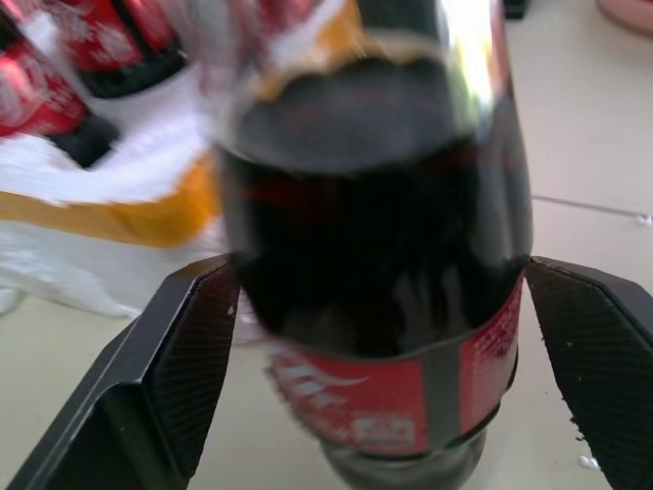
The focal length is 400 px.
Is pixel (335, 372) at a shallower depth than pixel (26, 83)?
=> Yes.
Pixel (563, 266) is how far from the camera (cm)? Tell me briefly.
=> 8.1 centimetres, roughly.
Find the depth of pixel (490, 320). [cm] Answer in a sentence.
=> It's about 7.3 centimetres away.
